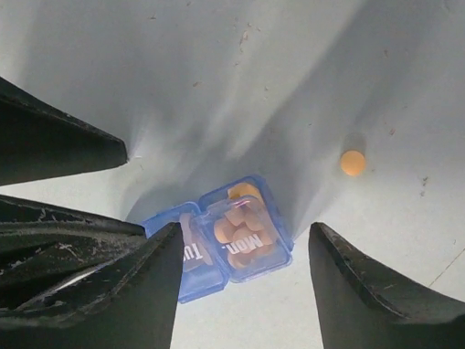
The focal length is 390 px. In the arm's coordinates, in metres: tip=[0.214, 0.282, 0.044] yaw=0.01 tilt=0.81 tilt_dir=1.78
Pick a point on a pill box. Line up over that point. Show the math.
Pill box: at (205, 278)
Going straight down, the gripper lands at: (250, 226)
Offset right in the picture ~ -0.019 m
Offset up in the picture ~ -0.023 m
Picture right, in the arm's axes = (cos(yaw), sin(yaw)) = (cos(0.01), sin(0.01)) = (1.000, 0.010)
Picture up, in the arm's axes = (-sin(yaw), cos(yaw)) = (-0.010, 1.000)
Move = offset right * picture right + offset up * picture up = -0.019 * (1.000, 0.010) + (-0.023) * (-0.010, 1.000) = (-0.019, -0.023) m
Goal = tip + move = (0.214, 0.282) + (-0.019, -0.023) = (0.195, 0.259) m
Length of the move = sqrt((-0.019)**2 + (-0.023)**2) = 0.030 m
Lined up to begin with (within 0.02 m)? 0.030 >= 0.02, so no
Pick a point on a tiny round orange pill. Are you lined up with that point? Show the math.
Tiny round orange pill: at (353, 159)
Going straight down, the gripper lands at: (250, 226)
Offset right in the picture ~ 0.040 m
Offset up in the picture ~ 0.027 m
Picture right, in the arm's axes = (cos(yaw), sin(yaw)) = (cos(0.01), sin(0.01)) = (1.000, 0.010)
Picture up, in the arm's axes = (-sin(yaw), cos(yaw)) = (-0.010, 1.000)
Move = offset right * picture right + offset up * picture up = 0.040 * (1.000, 0.010) + 0.027 * (-0.010, 1.000) = (0.040, 0.027) m
Goal = tip + move = (0.214, 0.282) + (0.040, 0.027) = (0.254, 0.309) m
Length of the move = sqrt(0.040**2 + 0.027**2) = 0.048 m
Lined up (within 0.02 m)? 0.048 >= 0.02, so no
